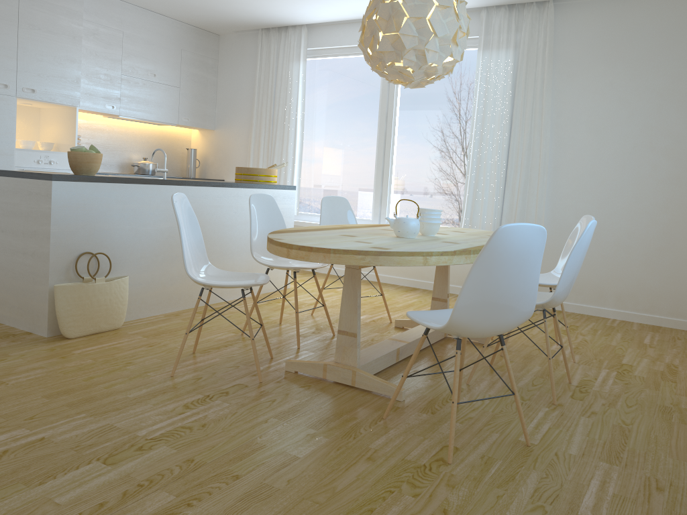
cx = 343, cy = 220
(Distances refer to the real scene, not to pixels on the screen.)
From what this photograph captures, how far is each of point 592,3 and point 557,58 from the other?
51 centimetres

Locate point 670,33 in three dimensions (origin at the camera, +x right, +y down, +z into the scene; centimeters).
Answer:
(264, -150, 479)

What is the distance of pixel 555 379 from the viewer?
3.26m

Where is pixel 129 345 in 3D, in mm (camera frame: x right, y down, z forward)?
(-1229, 717, 3404)

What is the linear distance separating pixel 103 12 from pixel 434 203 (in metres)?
3.77

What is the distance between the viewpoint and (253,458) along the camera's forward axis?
2128 mm

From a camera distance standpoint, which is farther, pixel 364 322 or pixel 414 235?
pixel 364 322

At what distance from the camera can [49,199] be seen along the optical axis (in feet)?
11.2

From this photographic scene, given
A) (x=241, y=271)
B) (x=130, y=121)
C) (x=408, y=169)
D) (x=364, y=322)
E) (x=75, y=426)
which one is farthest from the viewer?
(x=130, y=121)

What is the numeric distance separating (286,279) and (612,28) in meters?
3.48

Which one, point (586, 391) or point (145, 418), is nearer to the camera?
point (145, 418)

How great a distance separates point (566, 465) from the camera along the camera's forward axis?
2.23 metres

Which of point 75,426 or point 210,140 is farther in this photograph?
point 210,140

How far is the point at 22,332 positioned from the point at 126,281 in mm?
643

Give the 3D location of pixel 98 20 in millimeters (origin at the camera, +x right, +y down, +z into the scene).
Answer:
(-2395, -1950, 5799)

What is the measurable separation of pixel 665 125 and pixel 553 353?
230cm

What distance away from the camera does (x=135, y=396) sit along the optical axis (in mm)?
2636

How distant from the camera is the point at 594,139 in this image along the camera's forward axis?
16.7 ft

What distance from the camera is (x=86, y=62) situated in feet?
18.8

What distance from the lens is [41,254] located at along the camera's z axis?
3.45m

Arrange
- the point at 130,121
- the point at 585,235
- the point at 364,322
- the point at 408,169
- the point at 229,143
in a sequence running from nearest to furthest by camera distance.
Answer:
the point at 585,235, the point at 364,322, the point at 408,169, the point at 130,121, the point at 229,143

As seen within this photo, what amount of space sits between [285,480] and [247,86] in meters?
5.68

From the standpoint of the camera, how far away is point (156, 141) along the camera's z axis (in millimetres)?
7042
